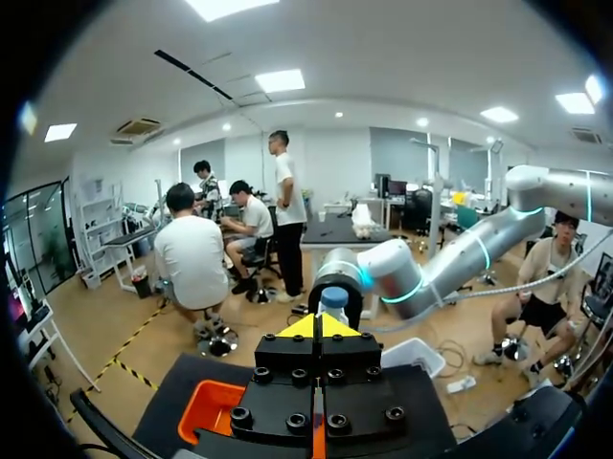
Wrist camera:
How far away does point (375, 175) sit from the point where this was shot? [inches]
Close to 186.3 inches.
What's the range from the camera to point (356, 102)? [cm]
Roughly 275.3 centimetres.
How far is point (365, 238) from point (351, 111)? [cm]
approx 299.7 centimetres
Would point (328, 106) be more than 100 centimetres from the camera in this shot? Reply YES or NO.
YES
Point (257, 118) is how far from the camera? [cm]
It's about 339.4 centimetres away.
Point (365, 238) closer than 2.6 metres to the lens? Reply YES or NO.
YES
